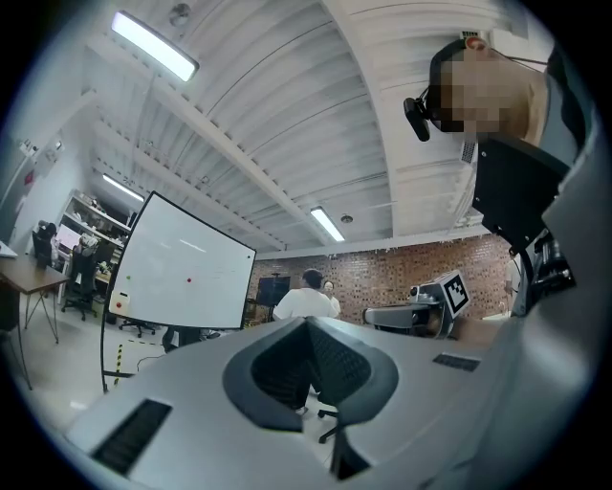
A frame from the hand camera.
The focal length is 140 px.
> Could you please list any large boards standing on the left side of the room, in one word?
Whiteboard
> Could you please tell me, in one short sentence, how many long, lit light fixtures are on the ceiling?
There are three long, lit light fixtures on the ceiling.
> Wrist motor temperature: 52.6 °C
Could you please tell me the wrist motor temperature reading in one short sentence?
The wrist motor temperature is 52.6 °C.
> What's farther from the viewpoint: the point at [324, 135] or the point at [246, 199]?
The point at [246, 199]
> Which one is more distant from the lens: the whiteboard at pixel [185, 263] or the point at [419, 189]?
The point at [419, 189]
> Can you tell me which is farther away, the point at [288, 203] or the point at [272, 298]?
The point at [272, 298]
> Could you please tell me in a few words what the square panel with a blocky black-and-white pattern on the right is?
A fiducial marker
